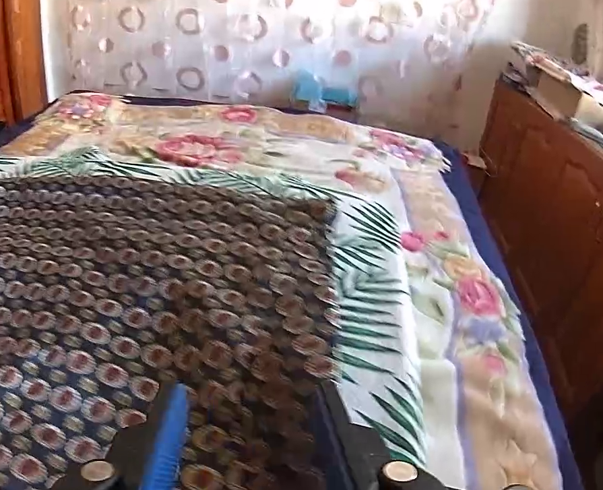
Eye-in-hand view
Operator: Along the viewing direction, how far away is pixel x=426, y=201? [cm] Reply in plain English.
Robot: Relative to the camera, pixel x=426, y=201 sits at a depth of 115.0 cm.
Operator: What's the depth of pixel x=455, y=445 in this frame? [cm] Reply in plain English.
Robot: From the lens, pixel x=455, y=445 is about 53.3 cm away.
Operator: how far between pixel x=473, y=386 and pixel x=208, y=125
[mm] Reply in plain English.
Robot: The real-world distance between pixel x=473, y=386 and pixel x=208, y=125 is approximately 1146 mm.
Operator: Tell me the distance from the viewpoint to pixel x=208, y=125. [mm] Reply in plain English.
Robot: The camera is separated from pixel x=208, y=125 by 1361 mm.
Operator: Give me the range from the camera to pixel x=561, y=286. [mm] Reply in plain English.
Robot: The estimated depth of pixel x=561, y=286 from the camera is 1234 mm.
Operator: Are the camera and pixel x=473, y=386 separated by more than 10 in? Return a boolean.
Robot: True
